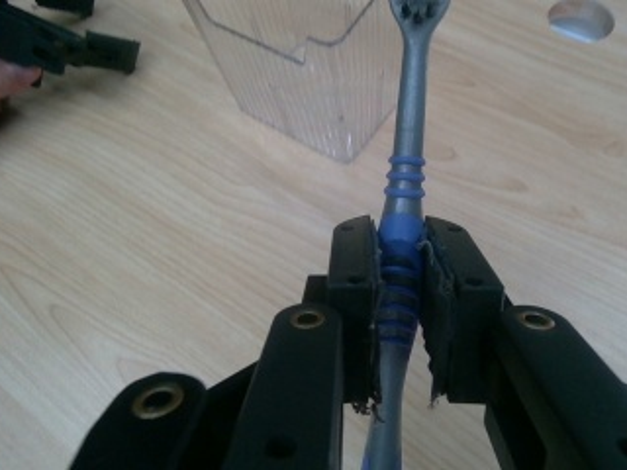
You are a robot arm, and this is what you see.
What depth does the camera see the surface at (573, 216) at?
24.9 cm
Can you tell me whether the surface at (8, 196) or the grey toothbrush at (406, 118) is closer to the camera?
The grey toothbrush at (406, 118)
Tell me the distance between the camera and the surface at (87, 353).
25.8 cm
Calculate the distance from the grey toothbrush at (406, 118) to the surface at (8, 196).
31.6 cm
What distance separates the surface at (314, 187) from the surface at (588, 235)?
17.4 cm
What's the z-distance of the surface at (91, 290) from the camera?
27.5 cm
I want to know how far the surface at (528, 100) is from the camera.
28.9 cm
